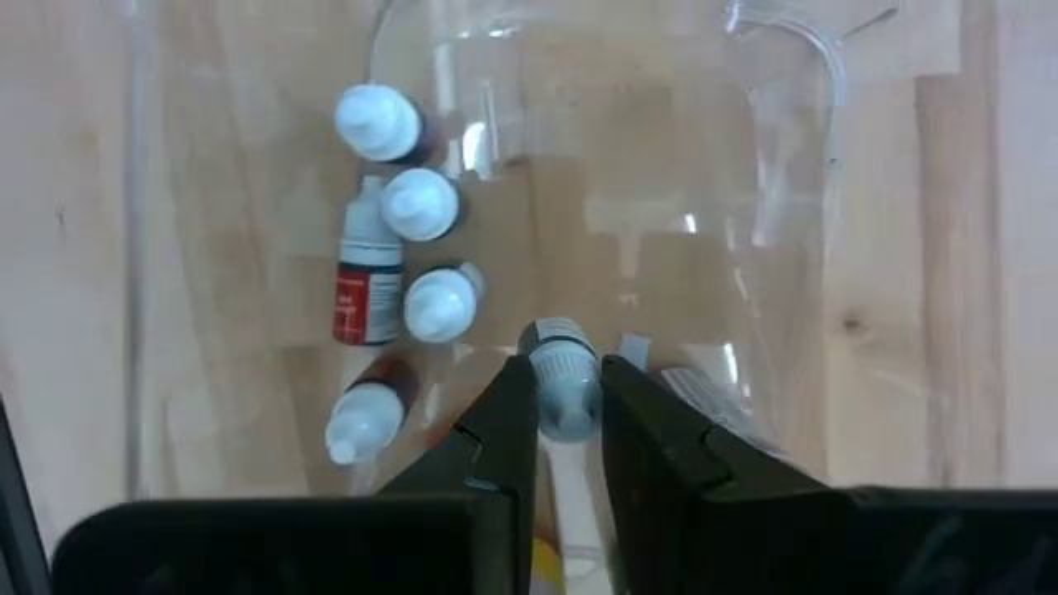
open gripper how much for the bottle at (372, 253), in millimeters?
17
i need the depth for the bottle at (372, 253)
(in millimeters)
147
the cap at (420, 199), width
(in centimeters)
1.8
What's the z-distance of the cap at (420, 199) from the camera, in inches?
5.1
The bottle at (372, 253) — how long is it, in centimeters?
4.6
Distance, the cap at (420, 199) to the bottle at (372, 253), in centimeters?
2.8
